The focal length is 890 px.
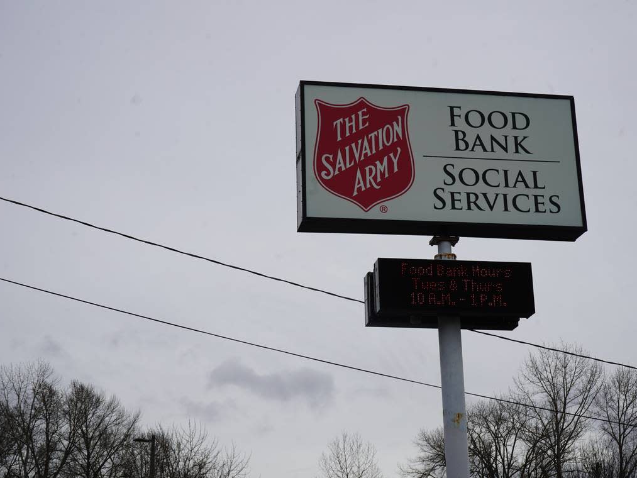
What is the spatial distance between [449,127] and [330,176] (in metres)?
2.38

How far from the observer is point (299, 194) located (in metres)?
14.7

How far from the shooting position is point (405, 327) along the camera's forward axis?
1451 centimetres

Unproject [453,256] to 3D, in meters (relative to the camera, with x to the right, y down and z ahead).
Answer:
(2.19, 0.28, 14.43)

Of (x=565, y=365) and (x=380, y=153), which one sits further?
(x=565, y=365)

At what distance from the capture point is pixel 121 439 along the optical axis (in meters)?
54.7

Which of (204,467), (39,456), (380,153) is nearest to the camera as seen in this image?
(380,153)

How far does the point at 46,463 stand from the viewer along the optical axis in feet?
168

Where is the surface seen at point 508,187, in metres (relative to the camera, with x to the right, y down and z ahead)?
(3.26, -0.89, 15.22)

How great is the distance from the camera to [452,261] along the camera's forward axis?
13.7 m

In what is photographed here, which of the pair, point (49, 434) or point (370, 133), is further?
point (49, 434)

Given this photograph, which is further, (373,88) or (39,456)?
(39,456)

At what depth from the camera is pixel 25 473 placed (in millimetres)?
50867

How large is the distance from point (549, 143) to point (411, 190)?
2813 millimetres

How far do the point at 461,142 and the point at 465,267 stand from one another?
109 inches

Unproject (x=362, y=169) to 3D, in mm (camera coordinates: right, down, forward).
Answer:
(746, -1177, 15045)

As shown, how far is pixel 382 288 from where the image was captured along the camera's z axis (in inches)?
524

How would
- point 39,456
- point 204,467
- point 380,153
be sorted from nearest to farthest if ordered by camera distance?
point 380,153 < point 204,467 < point 39,456

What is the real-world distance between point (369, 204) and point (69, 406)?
1758 inches

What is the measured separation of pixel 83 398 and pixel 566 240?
45.4m

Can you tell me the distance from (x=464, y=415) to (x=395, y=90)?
5776 millimetres

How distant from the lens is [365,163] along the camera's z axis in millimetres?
15091

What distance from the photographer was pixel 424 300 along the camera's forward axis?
13406 millimetres
